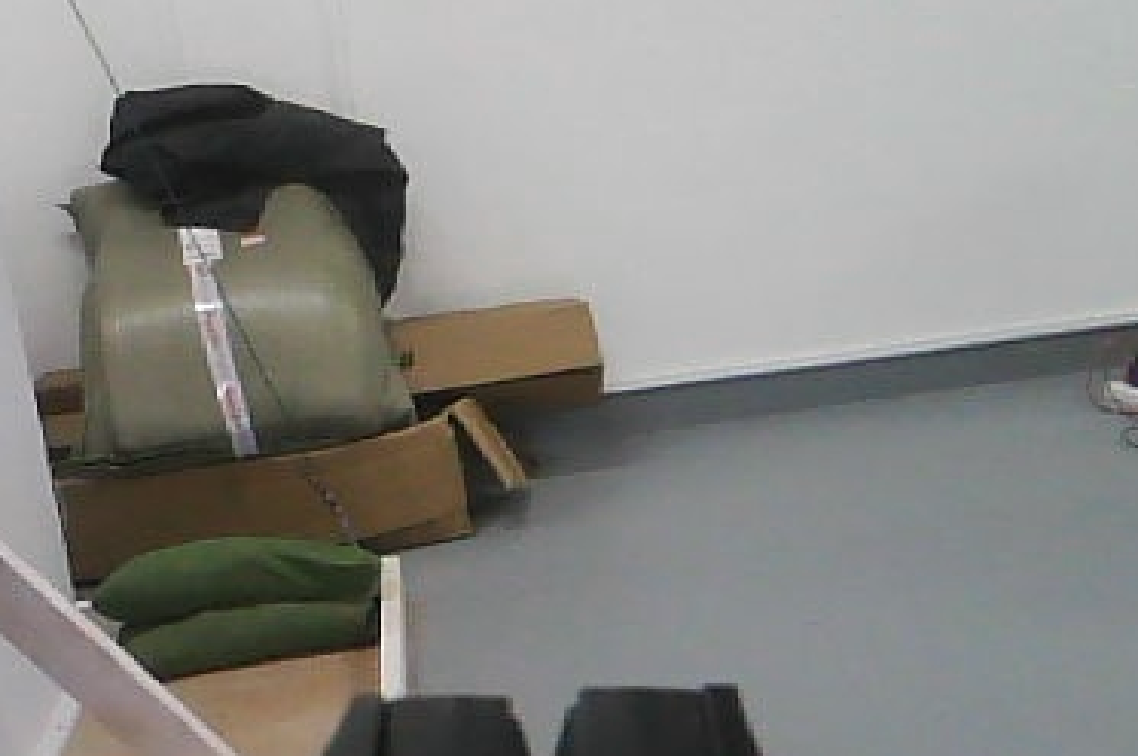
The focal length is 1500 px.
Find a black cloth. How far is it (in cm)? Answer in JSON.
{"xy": [202, 150], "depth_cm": 290.2}
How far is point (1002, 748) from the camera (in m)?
1.924
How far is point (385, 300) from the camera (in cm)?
314.4
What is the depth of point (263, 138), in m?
2.936
